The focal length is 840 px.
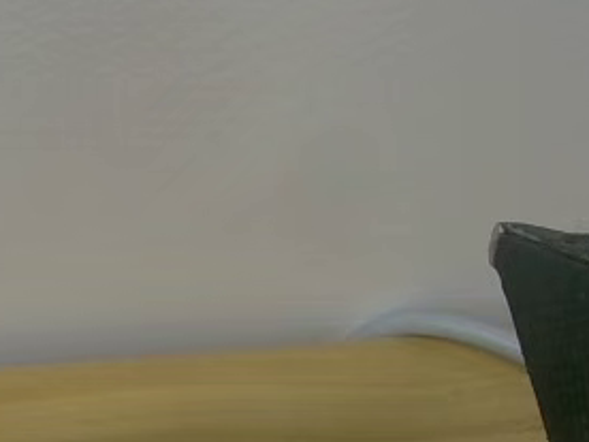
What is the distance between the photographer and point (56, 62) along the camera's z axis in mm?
231

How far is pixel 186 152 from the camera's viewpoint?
261mm

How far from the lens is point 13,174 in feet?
0.823

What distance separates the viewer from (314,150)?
0.272m

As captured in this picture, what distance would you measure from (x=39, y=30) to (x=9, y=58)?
0.040 ft

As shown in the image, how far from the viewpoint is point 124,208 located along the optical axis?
0.267 meters

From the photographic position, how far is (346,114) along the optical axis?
0.267 metres

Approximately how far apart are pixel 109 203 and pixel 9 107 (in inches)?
1.82

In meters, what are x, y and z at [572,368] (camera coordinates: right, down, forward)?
(0.027, 0.014, 0.090)

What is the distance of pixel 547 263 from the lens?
3.76 inches

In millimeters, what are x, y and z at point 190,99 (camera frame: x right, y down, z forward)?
(-31, -36, 250)

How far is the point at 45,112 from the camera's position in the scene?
0.788 ft

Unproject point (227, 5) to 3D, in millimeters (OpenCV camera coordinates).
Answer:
(-19, -60, 233)

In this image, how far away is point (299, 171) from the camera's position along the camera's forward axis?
275 millimetres
